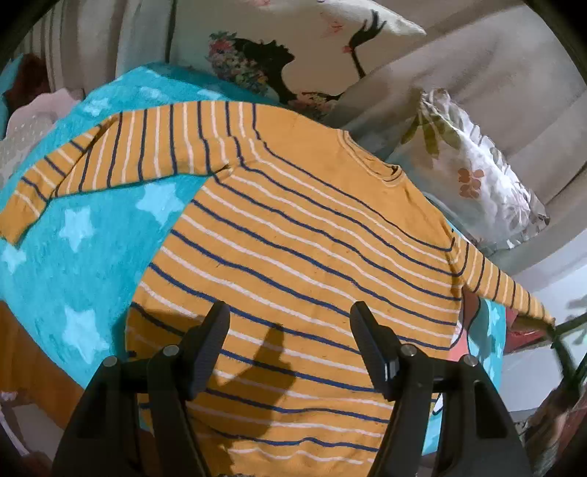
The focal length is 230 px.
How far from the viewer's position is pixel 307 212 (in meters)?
0.28

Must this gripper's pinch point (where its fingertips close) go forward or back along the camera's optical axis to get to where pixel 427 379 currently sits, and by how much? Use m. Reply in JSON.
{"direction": "back", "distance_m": 0.076}

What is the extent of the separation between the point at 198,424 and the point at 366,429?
0.17 metres

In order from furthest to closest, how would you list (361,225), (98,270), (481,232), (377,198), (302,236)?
(481,232) → (377,198) → (361,225) → (302,236) → (98,270)

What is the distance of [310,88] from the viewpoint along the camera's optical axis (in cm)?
30.7

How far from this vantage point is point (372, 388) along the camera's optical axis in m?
0.20

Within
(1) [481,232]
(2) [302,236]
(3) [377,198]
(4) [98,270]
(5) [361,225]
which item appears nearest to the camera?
(4) [98,270]

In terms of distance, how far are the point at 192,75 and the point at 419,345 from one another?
614mm

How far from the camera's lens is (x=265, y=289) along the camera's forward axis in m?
0.22

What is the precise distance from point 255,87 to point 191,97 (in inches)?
4.47

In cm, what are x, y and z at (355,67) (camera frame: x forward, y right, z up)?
(24.6, 9.6, 26.2)

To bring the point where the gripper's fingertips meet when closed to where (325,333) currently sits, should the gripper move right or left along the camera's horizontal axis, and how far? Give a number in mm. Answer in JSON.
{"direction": "right", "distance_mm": 37}

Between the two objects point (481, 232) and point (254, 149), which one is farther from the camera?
point (481, 232)

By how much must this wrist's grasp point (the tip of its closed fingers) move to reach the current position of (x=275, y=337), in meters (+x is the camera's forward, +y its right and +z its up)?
(0.071, -0.014, -0.053)

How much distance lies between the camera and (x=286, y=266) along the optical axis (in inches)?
9.30

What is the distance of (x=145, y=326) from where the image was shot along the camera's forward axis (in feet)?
0.50

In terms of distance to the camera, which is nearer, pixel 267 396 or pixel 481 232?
pixel 267 396

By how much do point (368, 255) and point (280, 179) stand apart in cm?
15.3

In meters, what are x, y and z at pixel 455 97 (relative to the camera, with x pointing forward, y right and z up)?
(0.255, 0.297, 0.265)

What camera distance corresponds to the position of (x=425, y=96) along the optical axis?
0.28m

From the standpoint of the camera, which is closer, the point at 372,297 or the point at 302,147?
the point at 372,297

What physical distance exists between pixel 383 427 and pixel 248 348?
0.19 meters

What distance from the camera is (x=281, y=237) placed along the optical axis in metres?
0.25

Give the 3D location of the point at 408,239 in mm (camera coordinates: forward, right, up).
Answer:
(337, 196, 10)

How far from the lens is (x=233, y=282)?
8.18 inches

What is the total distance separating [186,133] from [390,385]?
0.33 meters

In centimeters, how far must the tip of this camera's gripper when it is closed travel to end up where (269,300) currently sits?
8.8
